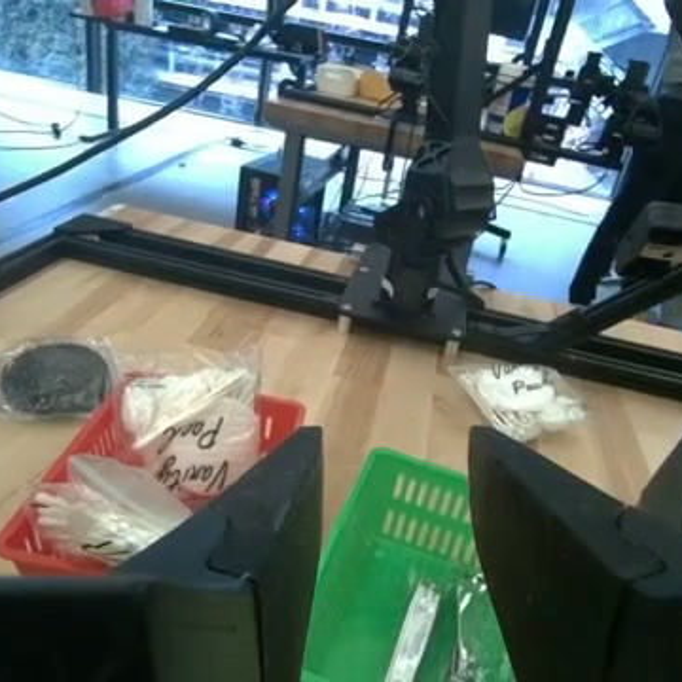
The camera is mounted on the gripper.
Question: If you stood where the camera is, facing the same way, which way, right or left, would you turn your head to look straight at the red basket at (23, 548)?
Answer: Left.

Question: If the arm reached for the image centre instead of the red basket at (23, 548), which way would it need to shift to reach the red basket at (23, 548), right or left?
Answer: Left.

